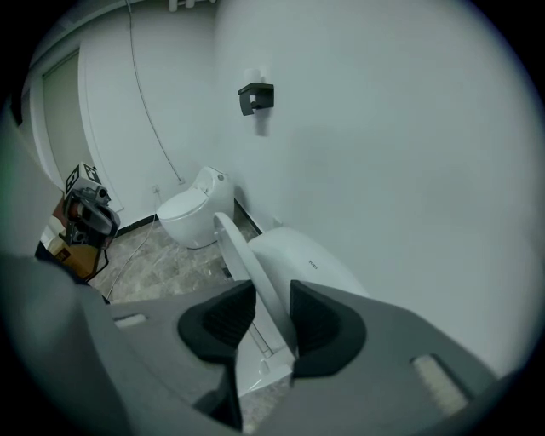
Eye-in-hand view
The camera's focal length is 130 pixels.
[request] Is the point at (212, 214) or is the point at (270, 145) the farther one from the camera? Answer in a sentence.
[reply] From the camera's viewpoint, the farther of the point at (212, 214) and the point at (270, 145) is the point at (212, 214).
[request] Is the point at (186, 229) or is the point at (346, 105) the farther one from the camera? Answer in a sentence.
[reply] From the camera's viewpoint, the farther of the point at (186, 229) and the point at (346, 105) is the point at (186, 229).
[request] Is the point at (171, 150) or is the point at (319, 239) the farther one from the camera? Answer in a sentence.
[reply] From the camera's viewpoint, the farther of the point at (171, 150) and the point at (319, 239) is the point at (171, 150).
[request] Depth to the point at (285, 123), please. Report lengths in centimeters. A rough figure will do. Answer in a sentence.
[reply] Looking through the camera, the point at (285, 123) is about 48 centimetres away.
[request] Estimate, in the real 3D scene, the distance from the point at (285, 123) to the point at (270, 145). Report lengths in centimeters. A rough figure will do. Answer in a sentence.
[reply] As the crow flies, the point at (285, 123) to the point at (270, 145) is 16 centimetres.
